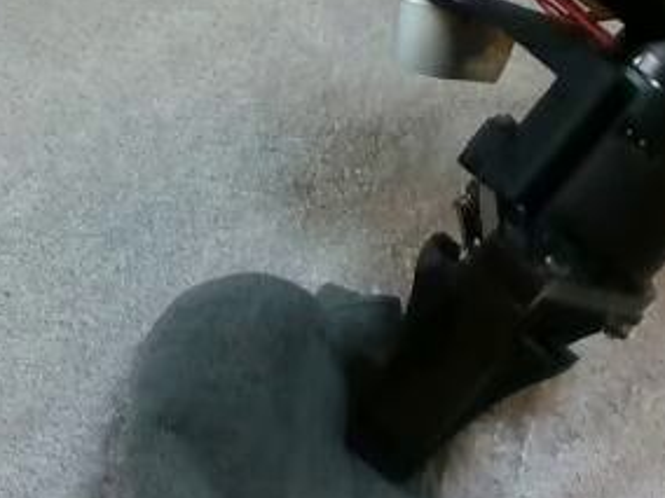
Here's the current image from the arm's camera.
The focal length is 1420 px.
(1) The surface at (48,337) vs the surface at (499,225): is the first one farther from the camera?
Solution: Yep.
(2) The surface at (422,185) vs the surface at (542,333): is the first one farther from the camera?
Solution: Yep.
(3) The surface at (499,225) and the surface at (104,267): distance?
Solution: ~6.1 in.
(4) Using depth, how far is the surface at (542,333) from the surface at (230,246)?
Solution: ~5.9 in.
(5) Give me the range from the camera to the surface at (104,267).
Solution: ~18.9 in.
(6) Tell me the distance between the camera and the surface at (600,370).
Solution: ~19.9 in.
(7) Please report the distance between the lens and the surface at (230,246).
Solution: ~19.7 in.
